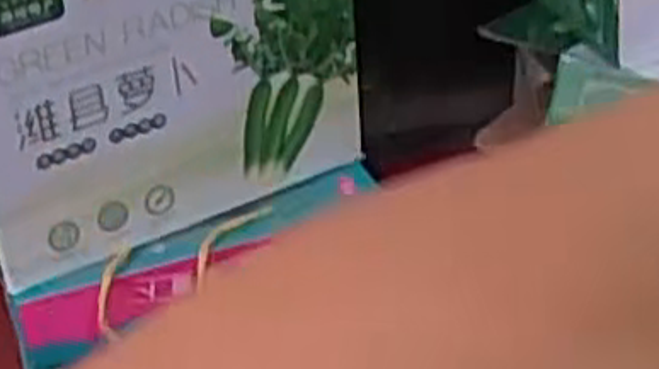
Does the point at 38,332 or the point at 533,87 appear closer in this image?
the point at 38,332

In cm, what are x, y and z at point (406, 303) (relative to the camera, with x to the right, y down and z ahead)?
(1.6, 2.4, 25.0)

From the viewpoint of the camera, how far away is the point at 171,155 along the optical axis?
1008 mm

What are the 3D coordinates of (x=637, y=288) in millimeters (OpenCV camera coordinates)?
(62, 21, 249)

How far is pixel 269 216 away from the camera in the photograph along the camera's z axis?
104.4 centimetres

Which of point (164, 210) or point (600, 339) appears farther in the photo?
point (164, 210)

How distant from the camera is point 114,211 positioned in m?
1.002

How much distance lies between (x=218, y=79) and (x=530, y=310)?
0.771 m

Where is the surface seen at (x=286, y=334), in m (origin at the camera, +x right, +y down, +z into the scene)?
(-0.009, 0.032, 0.256)

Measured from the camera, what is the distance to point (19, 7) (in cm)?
87.0

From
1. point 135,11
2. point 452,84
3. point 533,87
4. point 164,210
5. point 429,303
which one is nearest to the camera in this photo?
point 429,303

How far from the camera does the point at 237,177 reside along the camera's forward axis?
107.9 cm

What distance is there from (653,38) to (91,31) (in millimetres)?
455

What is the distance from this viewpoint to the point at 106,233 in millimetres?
1002

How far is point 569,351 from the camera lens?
0.821 feet

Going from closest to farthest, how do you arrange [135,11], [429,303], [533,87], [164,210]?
[429,303] → [135,11] → [164,210] → [533,87]

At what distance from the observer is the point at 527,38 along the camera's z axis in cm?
106.7

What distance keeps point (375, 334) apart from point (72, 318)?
774 millimetres

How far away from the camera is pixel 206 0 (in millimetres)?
963

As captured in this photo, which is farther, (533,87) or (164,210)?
(533,87)

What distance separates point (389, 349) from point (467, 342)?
16 millimetres

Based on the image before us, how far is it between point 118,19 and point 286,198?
0.237m

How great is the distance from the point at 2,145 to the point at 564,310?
735 mm
